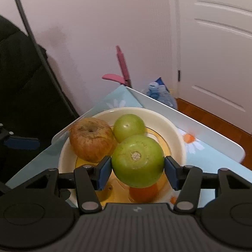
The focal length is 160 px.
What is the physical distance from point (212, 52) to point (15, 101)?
1.13m

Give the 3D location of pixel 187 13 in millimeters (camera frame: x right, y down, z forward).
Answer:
(405, -758, 834)

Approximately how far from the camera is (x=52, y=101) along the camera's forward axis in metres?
0.54

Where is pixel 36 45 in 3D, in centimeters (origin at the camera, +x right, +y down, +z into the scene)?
(-26.9, -23.3, 38.2)

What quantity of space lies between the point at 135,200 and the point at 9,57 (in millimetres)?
506

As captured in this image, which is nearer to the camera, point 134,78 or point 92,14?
point 92,14

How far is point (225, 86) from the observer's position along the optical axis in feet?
3.23

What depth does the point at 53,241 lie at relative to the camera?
0.124ft

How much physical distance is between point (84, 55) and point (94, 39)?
9.7 centimetres

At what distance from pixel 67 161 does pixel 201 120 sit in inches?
48.89

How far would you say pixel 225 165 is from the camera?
0.716ft

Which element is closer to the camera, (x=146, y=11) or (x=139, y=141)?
(x=139, y=141)

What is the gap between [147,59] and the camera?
3.362 feet

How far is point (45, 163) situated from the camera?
0.911 feet

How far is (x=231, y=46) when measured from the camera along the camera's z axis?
0.76m

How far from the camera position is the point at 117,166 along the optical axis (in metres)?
0.13

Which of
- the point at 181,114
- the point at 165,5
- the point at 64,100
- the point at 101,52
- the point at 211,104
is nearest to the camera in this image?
the point at 181,114

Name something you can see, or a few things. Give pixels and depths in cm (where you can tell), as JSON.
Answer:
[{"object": "green fruit", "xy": [129, 127], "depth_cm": 24.5}, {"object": "water bottle", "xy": [160, 95]}, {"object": "brown wrinkled apple", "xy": [91, 139], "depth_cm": 22.6}, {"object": "cream plate", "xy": [178, 137], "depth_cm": 23.7}]
